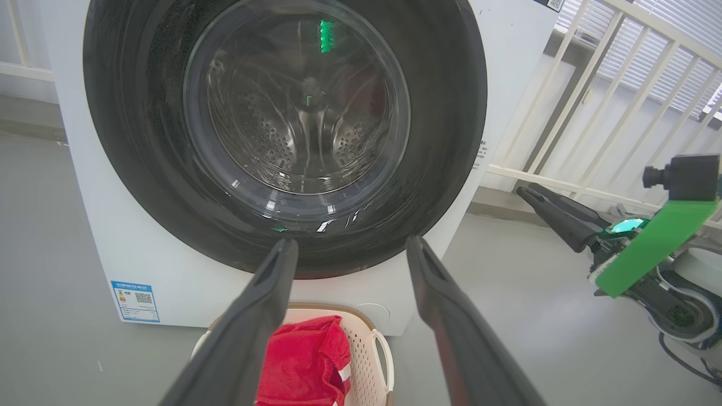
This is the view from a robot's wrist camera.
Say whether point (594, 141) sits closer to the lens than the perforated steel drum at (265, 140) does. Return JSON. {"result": false}
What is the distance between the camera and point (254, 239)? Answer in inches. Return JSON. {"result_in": 16.4}
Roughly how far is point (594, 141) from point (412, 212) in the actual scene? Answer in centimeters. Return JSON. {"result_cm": 164.1}
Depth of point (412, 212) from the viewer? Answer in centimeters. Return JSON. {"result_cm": 41.3}
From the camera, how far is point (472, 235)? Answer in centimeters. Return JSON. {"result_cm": 119.9}
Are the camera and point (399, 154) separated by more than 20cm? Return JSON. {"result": true}
